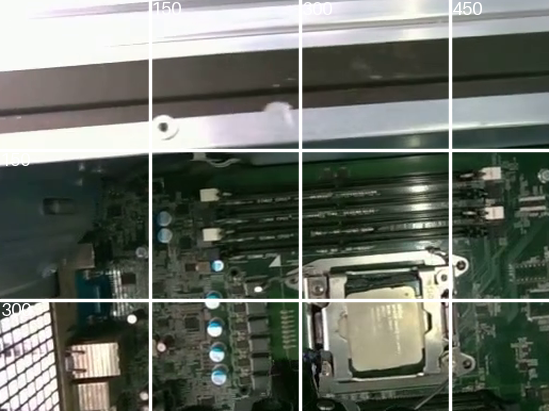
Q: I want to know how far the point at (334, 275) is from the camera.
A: The depth is 9.1 inches.
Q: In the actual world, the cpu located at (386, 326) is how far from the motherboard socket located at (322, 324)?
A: The distance is about 1.4 inches.
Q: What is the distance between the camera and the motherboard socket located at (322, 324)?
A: That's 9.1 inches.
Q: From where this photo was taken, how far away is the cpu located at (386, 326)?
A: About 9.0 inches from the camera.
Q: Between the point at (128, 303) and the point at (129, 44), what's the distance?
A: That's roughly 6.0 inches.
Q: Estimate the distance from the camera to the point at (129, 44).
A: 9.8 inches or so.
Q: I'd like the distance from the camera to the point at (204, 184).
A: Approximately 9.2 inches.
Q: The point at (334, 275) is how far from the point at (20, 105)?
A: ~7.1 inches
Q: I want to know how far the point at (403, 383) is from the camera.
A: Roughly 9.3 inches.
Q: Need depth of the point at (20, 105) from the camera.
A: Roughly 3.2 inches from the viewpoint.
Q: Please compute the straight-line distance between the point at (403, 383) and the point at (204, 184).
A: Estimated: 6.2 inches.
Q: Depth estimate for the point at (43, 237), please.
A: Roughly 5.7 inches.
